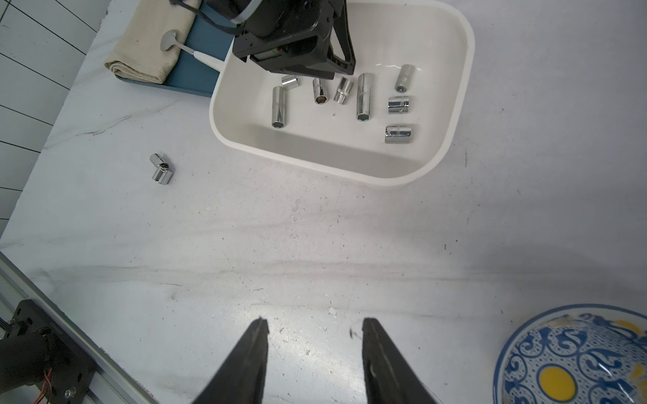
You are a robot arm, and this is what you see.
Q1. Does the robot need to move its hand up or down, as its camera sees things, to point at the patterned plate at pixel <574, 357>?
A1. Down

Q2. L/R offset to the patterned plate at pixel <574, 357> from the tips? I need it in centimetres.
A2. Right 20.0 centimeters

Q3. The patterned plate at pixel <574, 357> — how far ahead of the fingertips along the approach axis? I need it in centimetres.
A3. 4.6 centimeters

